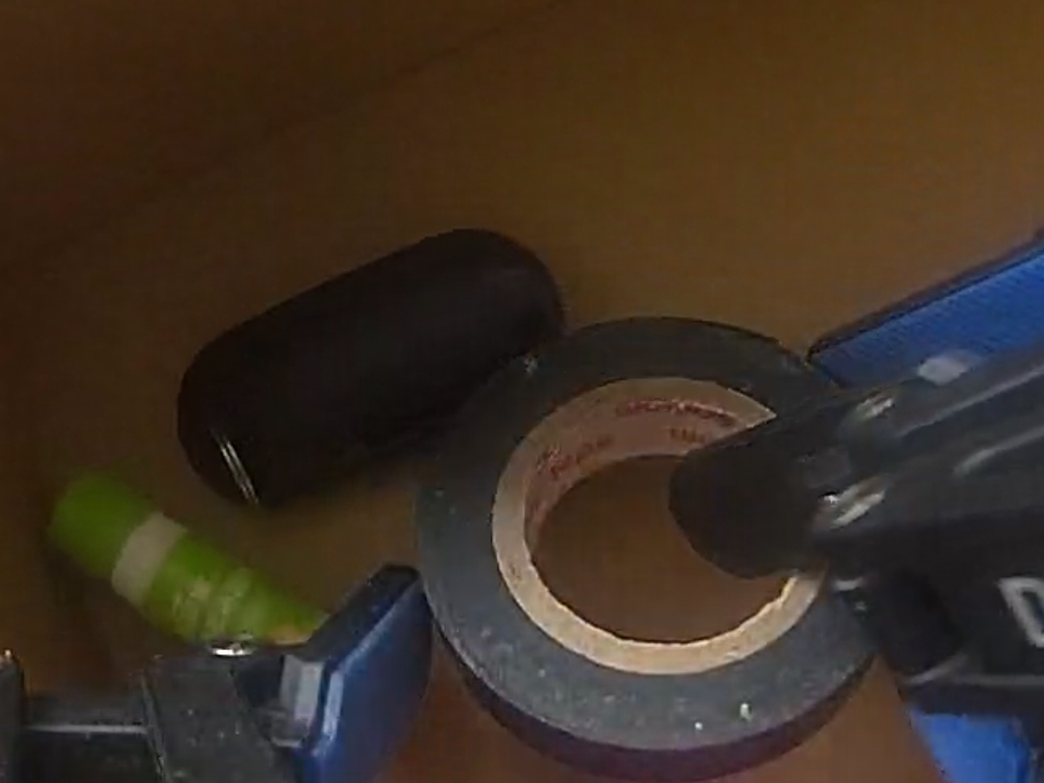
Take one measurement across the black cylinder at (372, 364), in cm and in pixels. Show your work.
True size ≈ 6.5 cm
Edges: (187, 460), (550, 274)
Size in the image = √((550 - 187)² + (460 - 274)²) = 408 px
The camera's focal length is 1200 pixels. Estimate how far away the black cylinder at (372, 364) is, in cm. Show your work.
Depth = focal length × true size / size in the image = 1200 × 6.5 / 408 = 19.1 cm
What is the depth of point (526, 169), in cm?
20.2
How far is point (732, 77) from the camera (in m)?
0.207
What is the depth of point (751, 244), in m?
0.201
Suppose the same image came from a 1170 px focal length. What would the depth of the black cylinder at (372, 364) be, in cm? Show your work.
Depth = focal length × true size / size in the image = 1170 × 6.5 / 408 = 18.6 cm
